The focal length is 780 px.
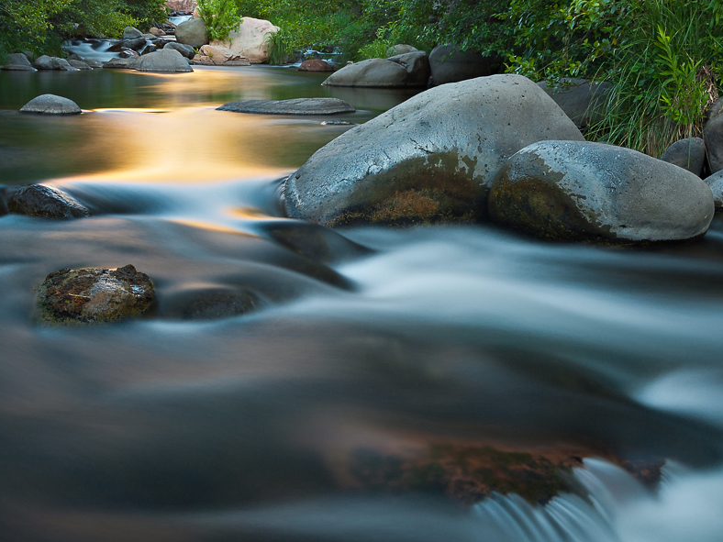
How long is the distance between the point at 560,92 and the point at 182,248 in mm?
4538

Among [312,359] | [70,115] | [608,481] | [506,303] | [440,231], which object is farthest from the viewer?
[70,115]

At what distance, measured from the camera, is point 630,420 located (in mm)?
2450

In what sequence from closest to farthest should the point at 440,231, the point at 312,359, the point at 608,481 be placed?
the point at 608,481
the point at 312,359
the point at 440,231

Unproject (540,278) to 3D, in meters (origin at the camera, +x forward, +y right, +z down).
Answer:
(4.14, 0.95, 0.04)

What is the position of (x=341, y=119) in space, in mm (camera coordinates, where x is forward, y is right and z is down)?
(9716, -241, -1836)

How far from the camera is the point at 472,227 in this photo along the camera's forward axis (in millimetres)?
4864

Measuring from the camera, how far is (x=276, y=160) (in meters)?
6.81

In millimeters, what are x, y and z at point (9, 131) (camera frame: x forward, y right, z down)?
(7702, -3420, -1345)

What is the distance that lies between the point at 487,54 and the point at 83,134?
4538mm

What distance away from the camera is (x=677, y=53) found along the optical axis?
6.02 metres

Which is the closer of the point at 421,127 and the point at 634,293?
the point at 634,293

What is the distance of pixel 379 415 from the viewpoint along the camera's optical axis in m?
2.39

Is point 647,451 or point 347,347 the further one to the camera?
point 347,347

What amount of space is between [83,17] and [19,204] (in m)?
17.3

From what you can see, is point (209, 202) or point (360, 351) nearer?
point (360, 351)

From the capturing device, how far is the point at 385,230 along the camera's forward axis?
15.6 feet

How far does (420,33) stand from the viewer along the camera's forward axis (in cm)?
1115

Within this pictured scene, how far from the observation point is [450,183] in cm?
489

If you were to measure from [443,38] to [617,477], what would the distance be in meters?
8.91

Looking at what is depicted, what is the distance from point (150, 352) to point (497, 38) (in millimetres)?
7749

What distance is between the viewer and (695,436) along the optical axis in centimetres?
238

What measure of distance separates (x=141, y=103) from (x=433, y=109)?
7564mm
